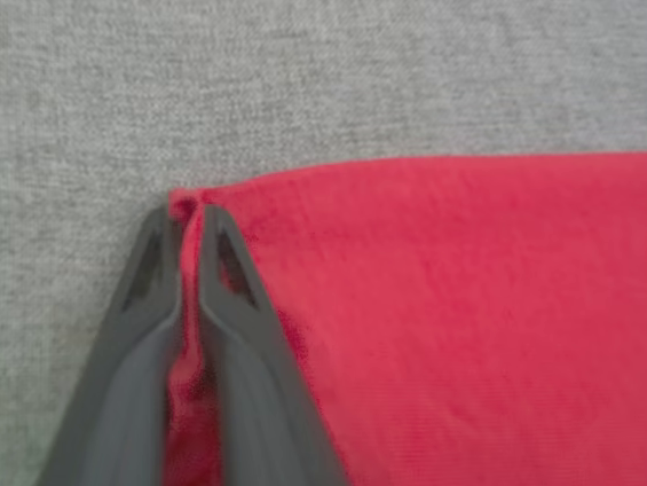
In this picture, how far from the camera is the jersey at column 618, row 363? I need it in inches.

Estimated at 4.4 inches.

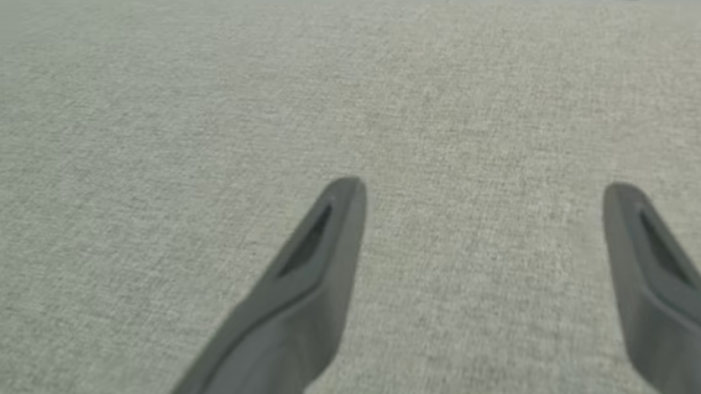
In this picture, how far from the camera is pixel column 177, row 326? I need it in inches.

Estimated at 6.9 inches.

